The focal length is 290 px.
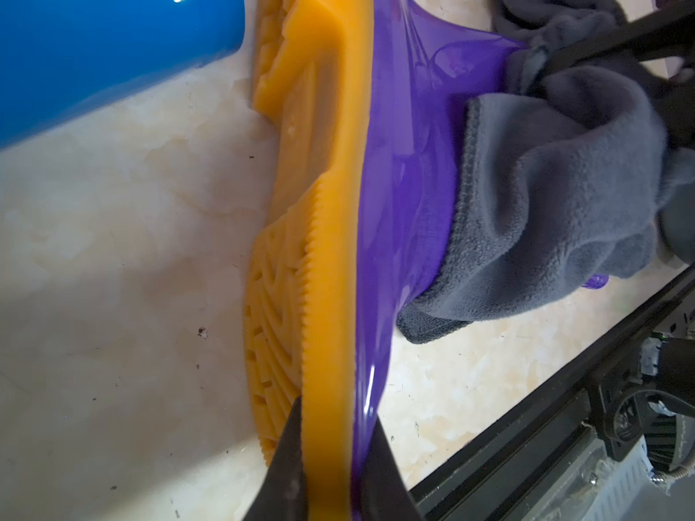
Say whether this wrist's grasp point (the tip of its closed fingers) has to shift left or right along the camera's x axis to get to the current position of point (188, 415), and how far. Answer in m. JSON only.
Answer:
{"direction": "left", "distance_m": 0.060}

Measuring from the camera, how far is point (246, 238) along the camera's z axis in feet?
0.443

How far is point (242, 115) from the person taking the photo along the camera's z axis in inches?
5.36

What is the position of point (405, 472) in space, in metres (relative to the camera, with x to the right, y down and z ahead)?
(0.032, 0.112, 0.172)

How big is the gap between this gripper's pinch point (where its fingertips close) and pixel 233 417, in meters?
0.057

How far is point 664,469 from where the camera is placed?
0.311 meters

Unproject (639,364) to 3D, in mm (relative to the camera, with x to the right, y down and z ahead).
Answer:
(259, 87, 284)

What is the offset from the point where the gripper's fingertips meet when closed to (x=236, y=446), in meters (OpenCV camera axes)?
(-0.042, 0.030, 0.032)

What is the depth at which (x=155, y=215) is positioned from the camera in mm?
117

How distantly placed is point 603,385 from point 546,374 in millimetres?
57

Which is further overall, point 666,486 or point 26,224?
point 666,486

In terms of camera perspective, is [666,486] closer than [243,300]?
No

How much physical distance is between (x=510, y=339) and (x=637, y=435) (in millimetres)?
161

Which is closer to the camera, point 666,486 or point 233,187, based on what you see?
point 233,187

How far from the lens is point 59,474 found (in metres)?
0.099

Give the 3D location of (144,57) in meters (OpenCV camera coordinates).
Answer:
(-0.072, -0.067, 0.096)

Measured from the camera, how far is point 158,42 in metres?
0.095

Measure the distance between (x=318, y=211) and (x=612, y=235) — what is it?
141 mm

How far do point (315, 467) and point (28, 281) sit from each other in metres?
0.120

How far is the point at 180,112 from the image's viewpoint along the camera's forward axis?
0.404 feet

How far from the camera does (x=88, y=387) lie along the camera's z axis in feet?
0.342

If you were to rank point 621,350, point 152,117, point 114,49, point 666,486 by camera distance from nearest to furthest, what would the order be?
point 114,49 → point 152,117 → point 621,350 → point 666,486

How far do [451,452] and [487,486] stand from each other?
0.130 feet

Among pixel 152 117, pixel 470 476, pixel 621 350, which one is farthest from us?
pixel 621 350

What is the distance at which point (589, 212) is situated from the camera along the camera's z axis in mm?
128

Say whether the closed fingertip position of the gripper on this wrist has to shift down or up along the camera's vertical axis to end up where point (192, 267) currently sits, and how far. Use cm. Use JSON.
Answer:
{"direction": "up", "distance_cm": 4.5}

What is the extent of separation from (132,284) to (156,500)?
0.081 metres
